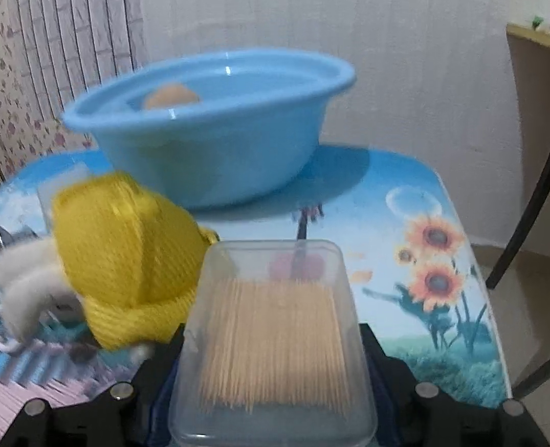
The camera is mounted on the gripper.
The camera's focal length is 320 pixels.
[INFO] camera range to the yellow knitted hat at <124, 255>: 12.4cm
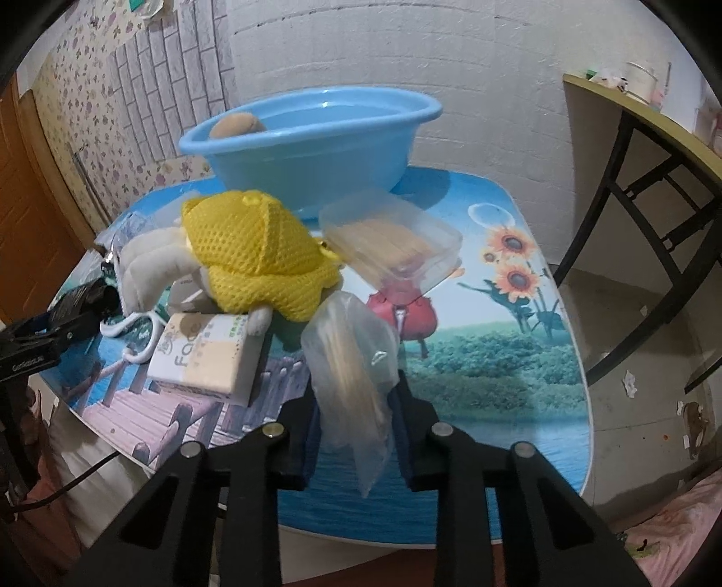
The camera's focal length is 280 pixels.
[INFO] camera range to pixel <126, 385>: 13.7cm
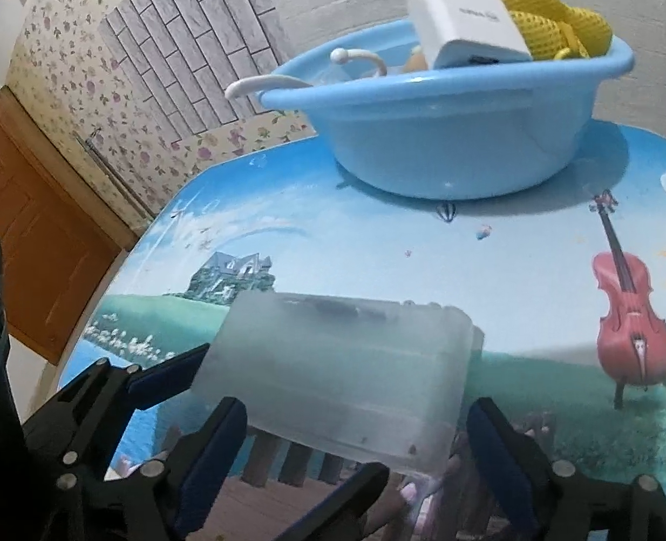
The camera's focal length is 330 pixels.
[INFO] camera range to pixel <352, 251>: 19.8cm
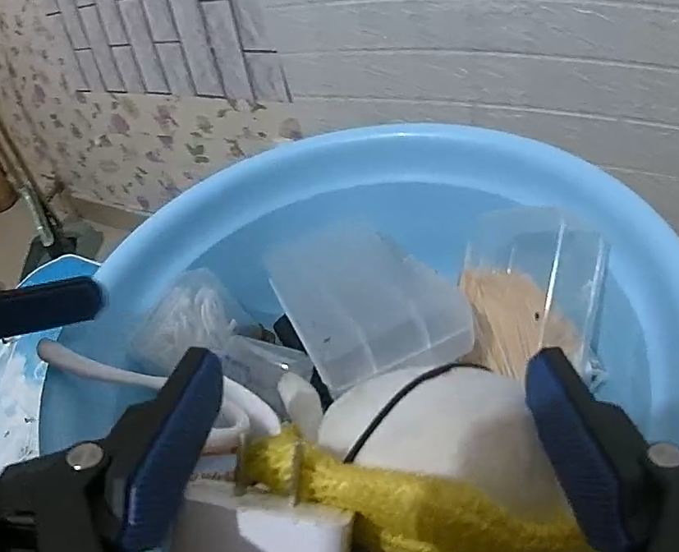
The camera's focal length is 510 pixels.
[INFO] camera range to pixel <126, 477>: 7.5cm
